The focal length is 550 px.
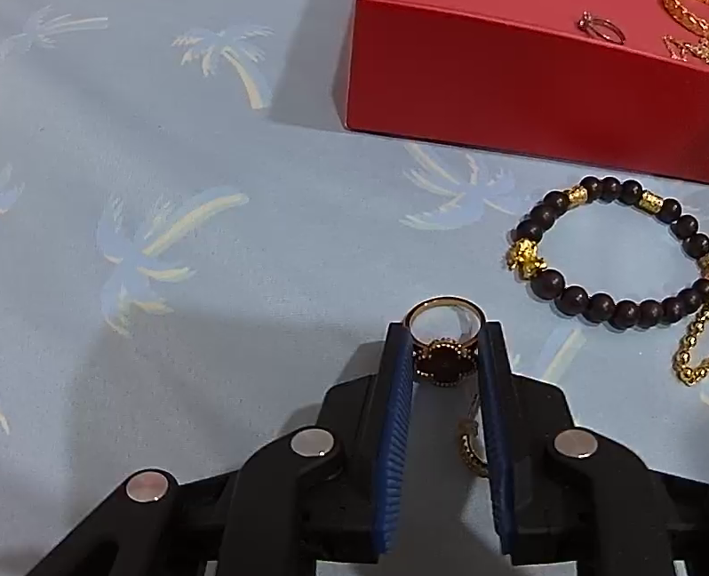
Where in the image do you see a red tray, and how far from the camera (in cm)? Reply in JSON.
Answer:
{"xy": [513, 81], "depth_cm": 14.7}

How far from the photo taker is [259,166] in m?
0.162

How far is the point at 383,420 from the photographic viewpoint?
0.289ft

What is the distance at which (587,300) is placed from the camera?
14.0 cm

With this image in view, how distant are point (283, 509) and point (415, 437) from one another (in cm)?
5.9

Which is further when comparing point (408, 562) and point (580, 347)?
point (580, 347)

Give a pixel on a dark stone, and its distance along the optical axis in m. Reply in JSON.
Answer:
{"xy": [442, 348], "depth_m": 0.132}

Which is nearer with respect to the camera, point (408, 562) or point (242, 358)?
point (408, 562)

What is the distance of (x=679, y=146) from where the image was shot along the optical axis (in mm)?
157

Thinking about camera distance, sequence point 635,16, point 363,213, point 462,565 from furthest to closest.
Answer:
point 635,16
point 363,213
point 462,565

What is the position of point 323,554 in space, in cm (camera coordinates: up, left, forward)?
(-3.9, 0.6, 7.4)

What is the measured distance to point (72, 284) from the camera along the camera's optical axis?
0.136 meters

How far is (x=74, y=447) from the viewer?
0.378 feet

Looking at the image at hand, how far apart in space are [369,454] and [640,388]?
8.9 centimetres

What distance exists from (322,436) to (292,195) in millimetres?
90

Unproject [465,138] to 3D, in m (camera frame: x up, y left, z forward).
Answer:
(0.048, -0.035, 0.169)

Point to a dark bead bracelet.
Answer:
(610, 250)

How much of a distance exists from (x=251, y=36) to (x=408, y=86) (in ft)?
0.267

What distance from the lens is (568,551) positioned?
6.8cm

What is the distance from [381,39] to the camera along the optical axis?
14.0 centimetres

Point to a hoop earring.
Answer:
[474, 446]
